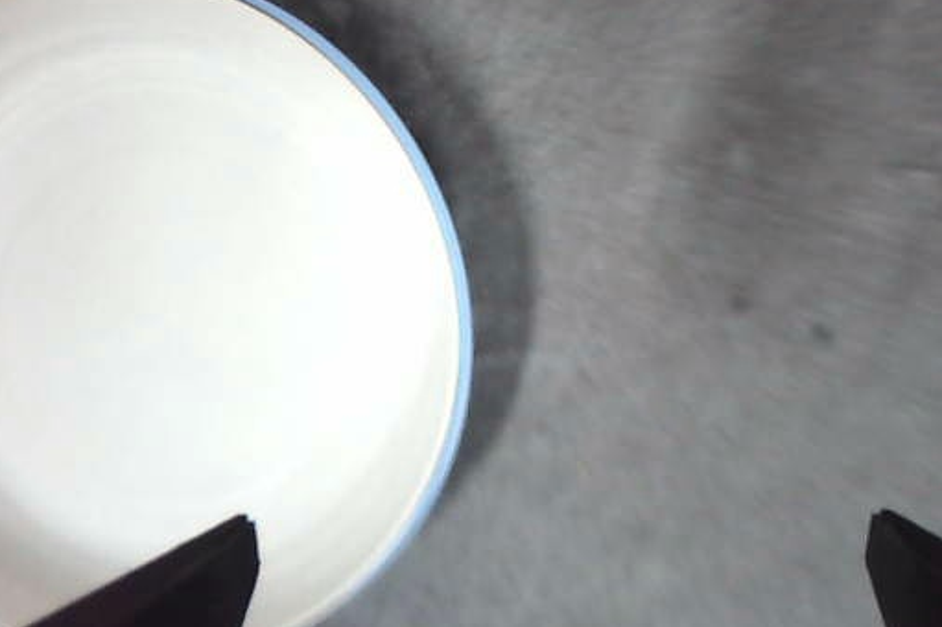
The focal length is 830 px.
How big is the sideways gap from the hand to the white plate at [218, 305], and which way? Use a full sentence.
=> I need to move sideways to line up with the white plate, and the move is 106 mm to the left.
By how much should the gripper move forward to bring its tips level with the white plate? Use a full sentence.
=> For the fingertips to be even with the white plate, the arm must advance 138 mm.
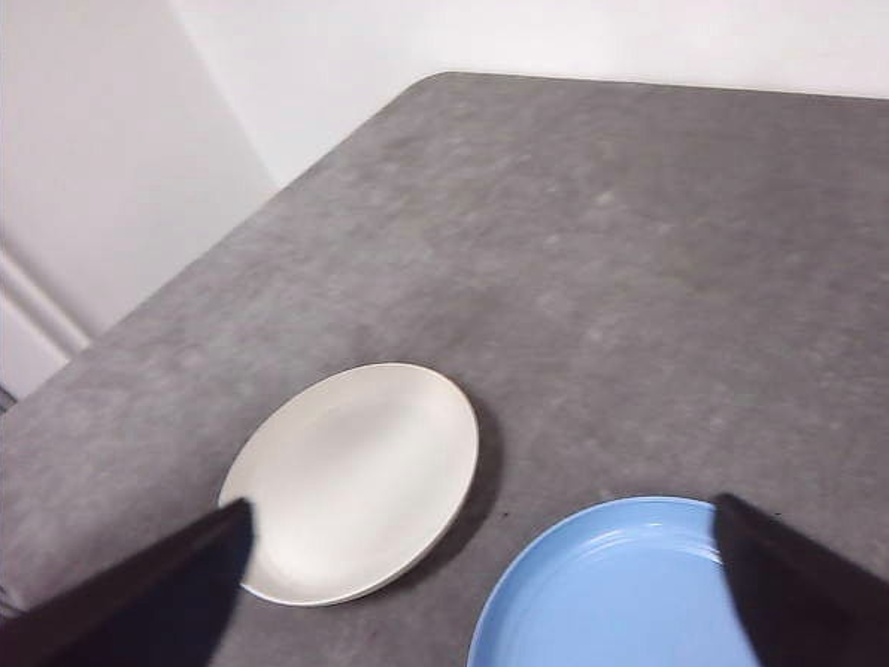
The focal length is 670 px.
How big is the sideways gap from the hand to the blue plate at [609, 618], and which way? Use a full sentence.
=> I need to move sideways to line up with the blue plate at [609, 618], and the move is 70 mm to the right.
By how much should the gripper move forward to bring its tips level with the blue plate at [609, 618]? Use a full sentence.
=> For the fingertips to be even with the blue plate at [609, 618], the arm must advance 195 mm.
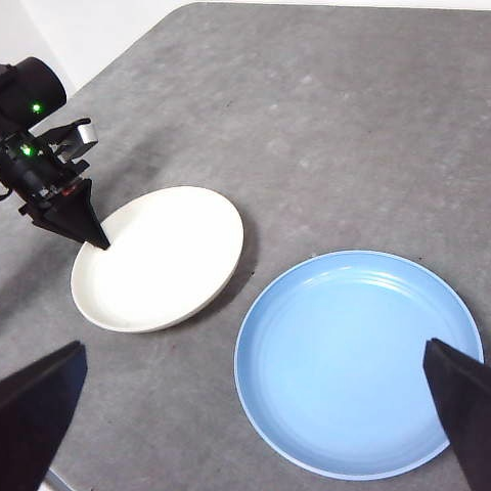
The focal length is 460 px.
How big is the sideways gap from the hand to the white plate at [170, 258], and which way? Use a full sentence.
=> I need to move sideways to line up with the white plate at [170, 258], and the move is 96 mm to the left.
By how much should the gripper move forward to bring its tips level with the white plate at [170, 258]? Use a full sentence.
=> For the fingertips to be even with the white plate at [170, 258], the arm must advance 378 mm.
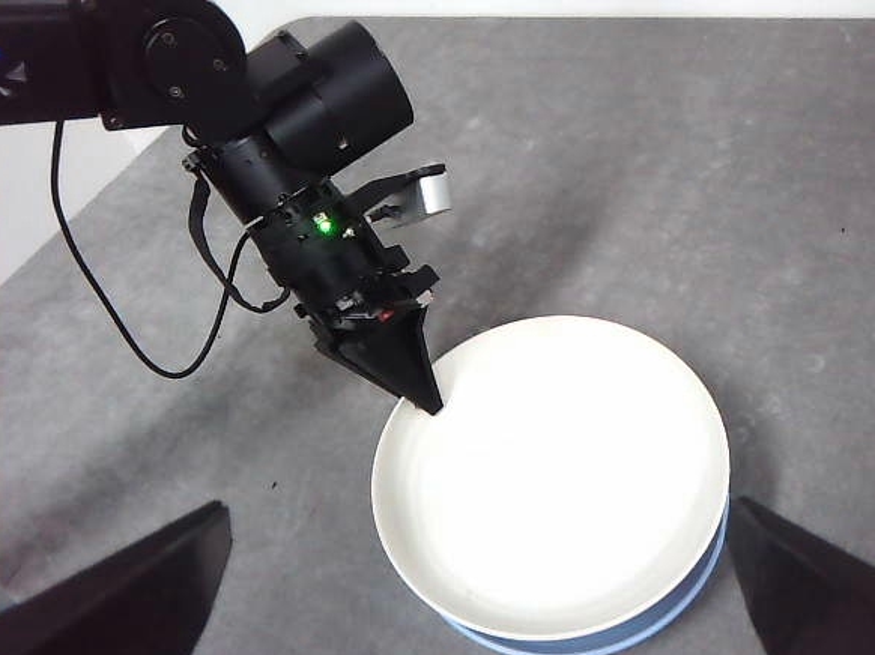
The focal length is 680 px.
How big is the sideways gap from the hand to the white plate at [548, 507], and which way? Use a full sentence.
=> I need to move sideways to line up with the white plate at [548, 507], and the move is 40 mm to the right.
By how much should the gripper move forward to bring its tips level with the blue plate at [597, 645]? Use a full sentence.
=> For the fingertips to be even with the blue plate at [597, 645], the arm must advance 168 mm.
